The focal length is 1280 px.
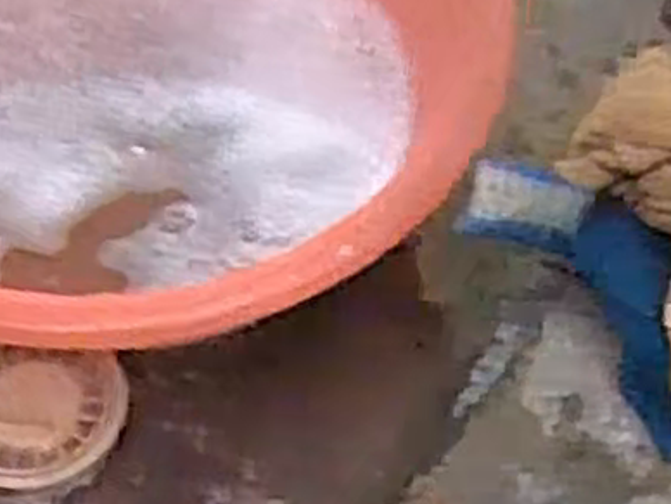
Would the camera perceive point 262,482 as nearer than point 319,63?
Yes

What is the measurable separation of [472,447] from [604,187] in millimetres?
129

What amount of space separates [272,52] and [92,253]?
202 mm

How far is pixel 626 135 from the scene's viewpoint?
545mm

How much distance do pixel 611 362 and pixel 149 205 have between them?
29.8cm

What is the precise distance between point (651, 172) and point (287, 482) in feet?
0.94

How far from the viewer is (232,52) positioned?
85.2 centimetres

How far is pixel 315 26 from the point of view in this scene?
0.86m

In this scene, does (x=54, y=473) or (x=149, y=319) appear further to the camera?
(x=54, y=473)

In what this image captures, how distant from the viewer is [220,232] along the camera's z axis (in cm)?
74.5

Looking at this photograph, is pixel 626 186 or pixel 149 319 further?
pixel 149 319

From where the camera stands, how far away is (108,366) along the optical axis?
2.495 feet

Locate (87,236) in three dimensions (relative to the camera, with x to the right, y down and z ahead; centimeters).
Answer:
(-14.4, -0.9, 74.2)

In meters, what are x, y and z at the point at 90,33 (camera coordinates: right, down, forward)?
(-0.163, -0.145, 0.857)

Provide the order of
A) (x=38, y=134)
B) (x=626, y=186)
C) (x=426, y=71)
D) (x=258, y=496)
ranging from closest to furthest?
1. (x=626, y=186)
2. (x=258, y=496)
3. (x=38, y=134)
4. (x=426, y=71)

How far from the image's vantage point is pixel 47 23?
2.810 ft

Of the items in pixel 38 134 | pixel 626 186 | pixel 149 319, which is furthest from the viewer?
pixel 38 134

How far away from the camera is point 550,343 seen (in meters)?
0.61

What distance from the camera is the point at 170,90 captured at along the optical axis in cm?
81.6

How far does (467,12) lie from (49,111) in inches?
11.53

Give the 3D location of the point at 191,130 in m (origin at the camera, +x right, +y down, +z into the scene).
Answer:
(-0.089, -0.075, 0.793)

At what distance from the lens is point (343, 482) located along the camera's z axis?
71.2 centimetres

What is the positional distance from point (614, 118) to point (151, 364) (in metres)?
0.34
